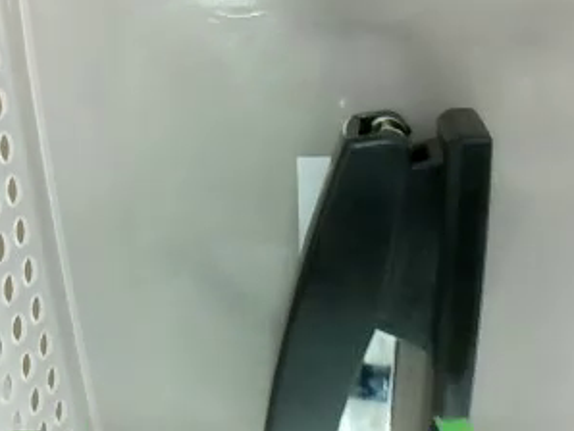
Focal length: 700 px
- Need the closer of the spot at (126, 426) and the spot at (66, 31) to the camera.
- The spot at (66, 31).
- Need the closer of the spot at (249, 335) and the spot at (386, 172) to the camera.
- The spot at (386, 172).
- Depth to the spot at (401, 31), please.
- 16.9 centimeters.
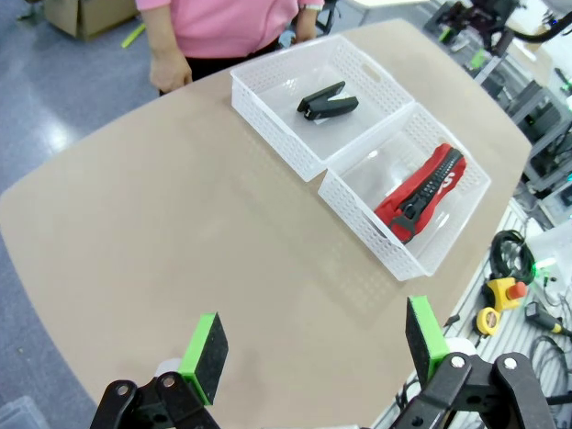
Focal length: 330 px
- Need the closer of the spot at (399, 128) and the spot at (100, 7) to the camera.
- The spot at (399, 128).
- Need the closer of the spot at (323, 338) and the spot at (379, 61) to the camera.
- The spot at (323, 338).
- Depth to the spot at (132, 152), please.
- 46.5 centimeters.
